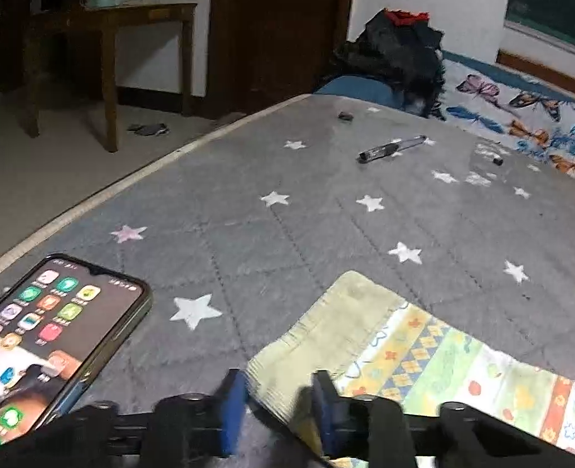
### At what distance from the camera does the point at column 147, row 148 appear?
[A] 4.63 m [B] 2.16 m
[B] 2.16 m

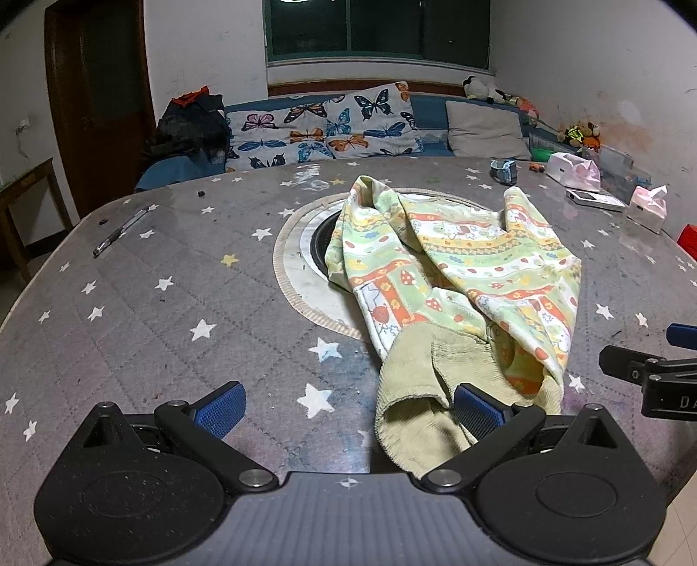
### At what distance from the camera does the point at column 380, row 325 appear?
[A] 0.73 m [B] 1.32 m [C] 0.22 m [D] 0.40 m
[C] 0.22 m

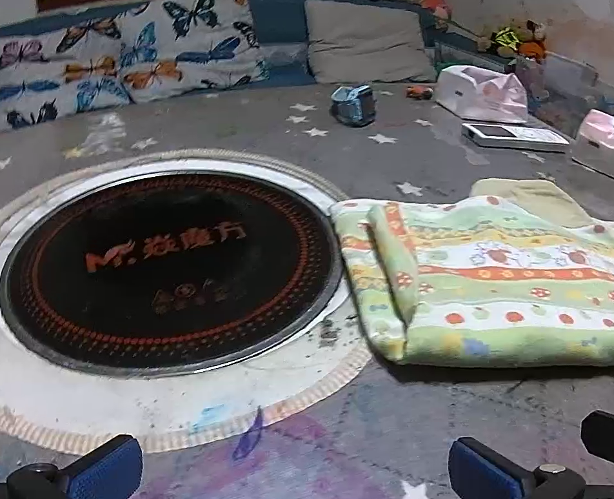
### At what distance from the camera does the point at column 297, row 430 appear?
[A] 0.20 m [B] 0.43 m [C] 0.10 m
[A] 0.20 m

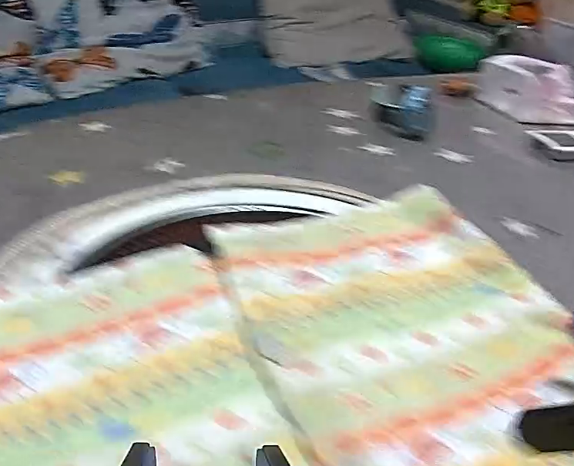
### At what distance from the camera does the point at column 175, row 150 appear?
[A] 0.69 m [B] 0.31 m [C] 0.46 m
[C] 0.46 m

